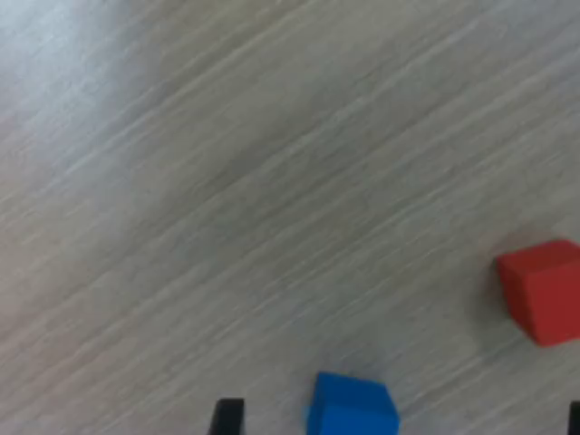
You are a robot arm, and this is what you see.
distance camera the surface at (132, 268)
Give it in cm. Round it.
The surface at (132, 268) sits about 20 centimetres away.
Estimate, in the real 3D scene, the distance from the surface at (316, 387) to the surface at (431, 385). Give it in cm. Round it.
About 4 centimetres, straight-line.
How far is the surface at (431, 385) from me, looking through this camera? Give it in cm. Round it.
Approximately 21 centimetres.
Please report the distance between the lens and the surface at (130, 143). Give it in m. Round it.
Depth: 0.19 metres.
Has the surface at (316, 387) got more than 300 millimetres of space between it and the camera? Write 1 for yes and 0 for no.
0
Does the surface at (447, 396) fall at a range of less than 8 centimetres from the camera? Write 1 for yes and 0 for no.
0
